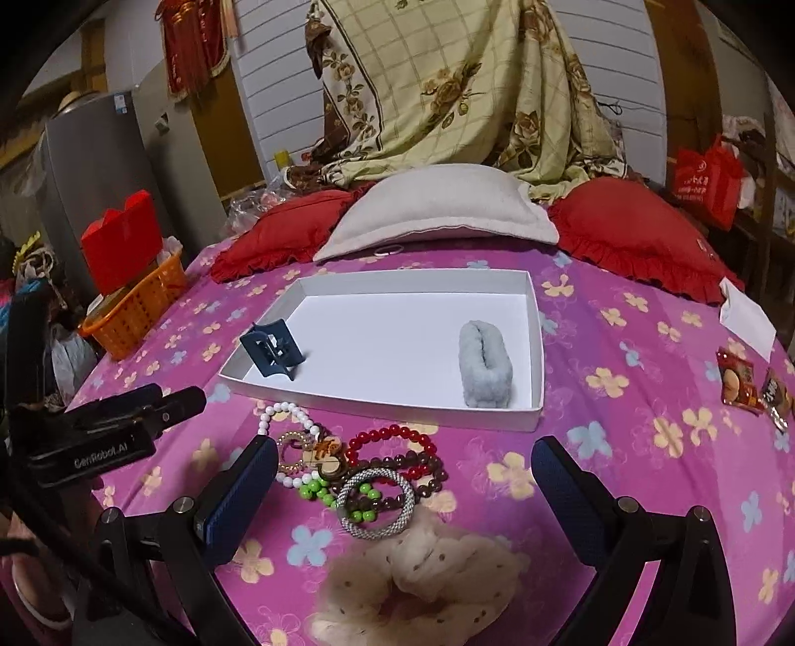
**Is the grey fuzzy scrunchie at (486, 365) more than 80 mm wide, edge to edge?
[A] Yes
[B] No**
[B] No

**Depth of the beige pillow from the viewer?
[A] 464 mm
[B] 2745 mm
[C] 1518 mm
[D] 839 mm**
[A] 464 mm

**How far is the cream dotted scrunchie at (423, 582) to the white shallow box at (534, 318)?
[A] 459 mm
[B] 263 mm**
[B] 263 mm

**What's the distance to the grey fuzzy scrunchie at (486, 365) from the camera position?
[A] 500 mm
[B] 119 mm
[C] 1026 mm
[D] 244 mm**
[D] 244 mm

